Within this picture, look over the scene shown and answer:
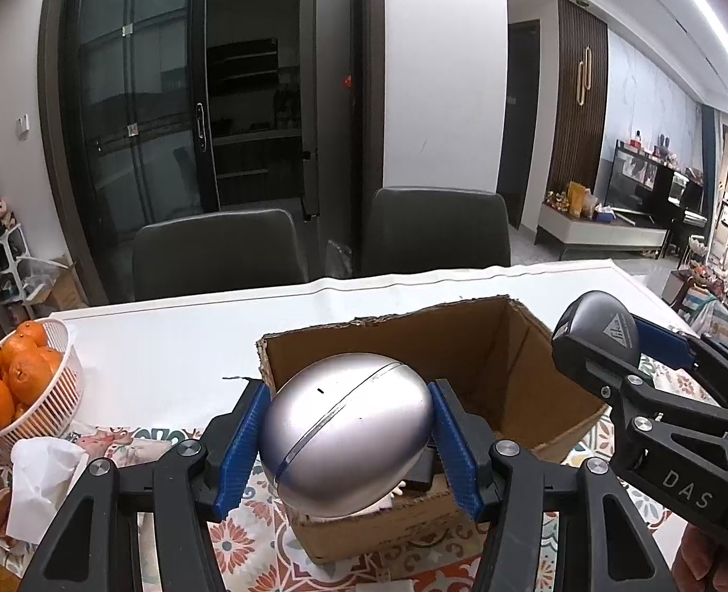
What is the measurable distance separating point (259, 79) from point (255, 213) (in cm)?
286.9

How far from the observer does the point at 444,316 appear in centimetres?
27.4

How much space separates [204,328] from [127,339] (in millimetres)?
147

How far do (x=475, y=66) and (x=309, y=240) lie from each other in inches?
49.37

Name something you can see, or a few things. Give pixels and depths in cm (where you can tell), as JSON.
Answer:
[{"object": "silver egg-shaped case", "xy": [346, 433], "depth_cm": 8.6}, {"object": "orange basket", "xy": [68, 367]}]

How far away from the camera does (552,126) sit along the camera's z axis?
6.876 ft

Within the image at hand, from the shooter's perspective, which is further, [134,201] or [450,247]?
[134,201]

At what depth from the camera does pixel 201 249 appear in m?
0.58

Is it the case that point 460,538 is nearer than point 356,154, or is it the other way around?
point 460,538

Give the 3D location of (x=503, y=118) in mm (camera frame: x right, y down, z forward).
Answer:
(661, -830, 1265)

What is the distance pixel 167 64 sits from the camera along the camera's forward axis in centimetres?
90.9

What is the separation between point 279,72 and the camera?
2.54 meters

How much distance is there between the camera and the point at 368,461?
0.277 feet

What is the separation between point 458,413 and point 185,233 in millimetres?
636

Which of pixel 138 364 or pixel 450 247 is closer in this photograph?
pixel 138 364

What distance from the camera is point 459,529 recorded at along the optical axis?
23.6 cm

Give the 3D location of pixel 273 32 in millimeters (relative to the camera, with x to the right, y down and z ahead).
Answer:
(-817, -2515, 2240)

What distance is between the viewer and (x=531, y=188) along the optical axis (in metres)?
2.55
